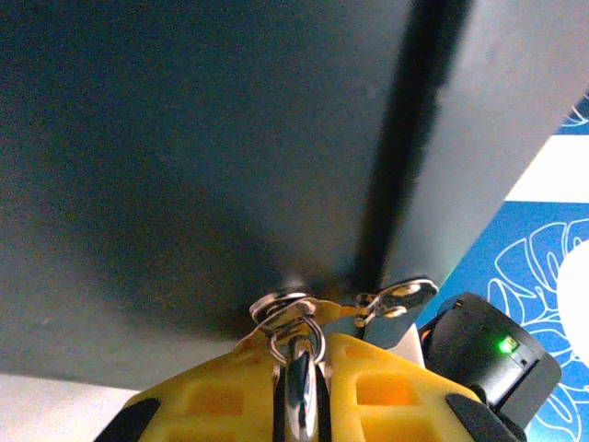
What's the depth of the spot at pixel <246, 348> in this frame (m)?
Around 0.082 m.

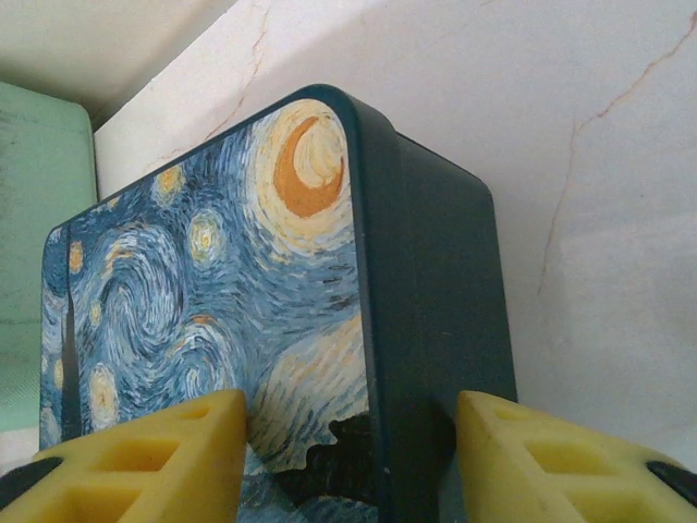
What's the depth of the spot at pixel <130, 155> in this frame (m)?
Around 0.308 m.

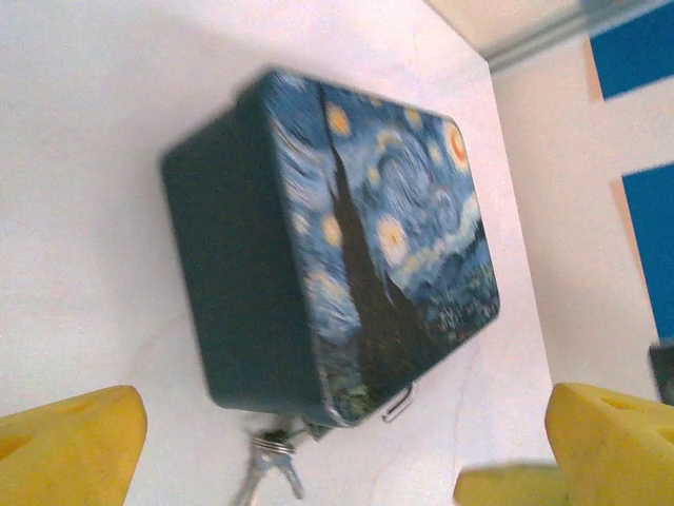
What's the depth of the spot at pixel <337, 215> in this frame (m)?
Around 0.154 m.

